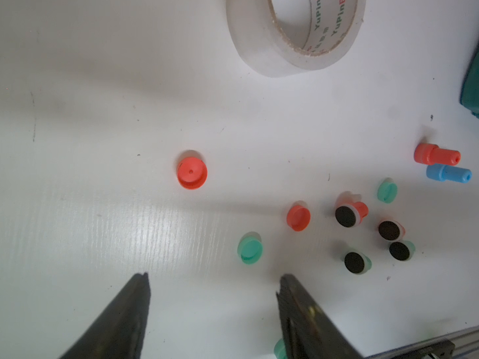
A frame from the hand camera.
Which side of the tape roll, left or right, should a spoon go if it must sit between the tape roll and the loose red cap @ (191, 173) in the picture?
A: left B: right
A: left

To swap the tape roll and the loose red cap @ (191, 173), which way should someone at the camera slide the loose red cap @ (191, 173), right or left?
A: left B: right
B: right

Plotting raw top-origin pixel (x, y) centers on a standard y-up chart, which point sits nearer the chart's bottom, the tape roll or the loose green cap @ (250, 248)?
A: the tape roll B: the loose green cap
A: the tape roll

